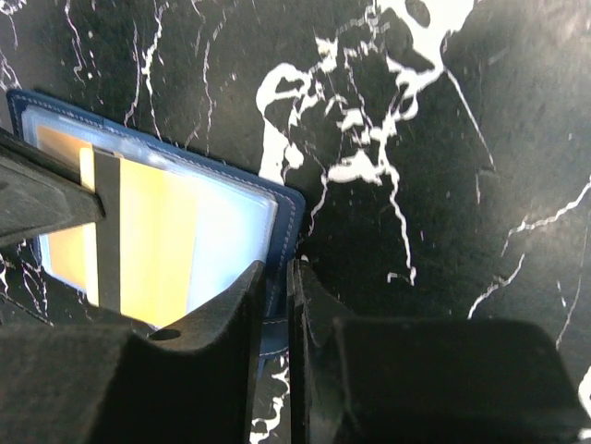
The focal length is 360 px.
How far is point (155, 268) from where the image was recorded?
0.172 metres

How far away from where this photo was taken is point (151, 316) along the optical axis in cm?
18.5

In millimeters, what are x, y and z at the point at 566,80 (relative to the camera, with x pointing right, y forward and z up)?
(72, 95, 38)

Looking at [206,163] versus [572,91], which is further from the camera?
[206,163]

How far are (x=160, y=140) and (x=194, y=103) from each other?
0.084 ft

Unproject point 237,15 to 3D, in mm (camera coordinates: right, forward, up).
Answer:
(-20, 122, 71)

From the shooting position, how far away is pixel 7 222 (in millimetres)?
145

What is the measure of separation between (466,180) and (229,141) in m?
0.087

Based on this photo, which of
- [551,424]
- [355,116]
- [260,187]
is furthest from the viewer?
[260,187]

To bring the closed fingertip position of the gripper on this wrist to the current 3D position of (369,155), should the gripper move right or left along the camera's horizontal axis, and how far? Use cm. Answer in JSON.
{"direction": "right", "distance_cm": 3.3}

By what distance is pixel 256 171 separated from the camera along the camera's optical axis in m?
0.143

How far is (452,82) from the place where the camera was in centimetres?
10.5

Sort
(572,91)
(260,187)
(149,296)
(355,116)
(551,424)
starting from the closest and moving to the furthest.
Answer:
1. (551,424)
2. (572,91)
3. (355,116)
4. (260,187)
5. (149,296)

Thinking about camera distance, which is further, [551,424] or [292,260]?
[292,260]

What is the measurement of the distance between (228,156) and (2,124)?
0.468ft

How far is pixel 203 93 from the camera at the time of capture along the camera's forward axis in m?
0.139

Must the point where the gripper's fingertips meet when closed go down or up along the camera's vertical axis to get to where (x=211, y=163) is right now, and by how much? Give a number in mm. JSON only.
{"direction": "up", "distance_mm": 42}

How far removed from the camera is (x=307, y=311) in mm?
89

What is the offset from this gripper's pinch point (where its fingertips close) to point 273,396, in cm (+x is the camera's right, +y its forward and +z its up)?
(-0.4, 4.3, -7.4)

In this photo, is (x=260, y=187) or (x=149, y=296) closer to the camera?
(x=260, y=187)

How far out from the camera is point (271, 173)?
0.461 feet

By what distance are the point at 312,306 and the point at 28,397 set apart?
0.068 meters

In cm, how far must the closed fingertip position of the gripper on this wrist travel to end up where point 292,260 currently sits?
1.0

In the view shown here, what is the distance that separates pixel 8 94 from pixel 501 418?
23.1cm

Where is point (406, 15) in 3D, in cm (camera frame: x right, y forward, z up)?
(3.2, 10.3, 6.0)

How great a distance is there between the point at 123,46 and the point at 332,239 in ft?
0.374

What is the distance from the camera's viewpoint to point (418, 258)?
5.13 inches
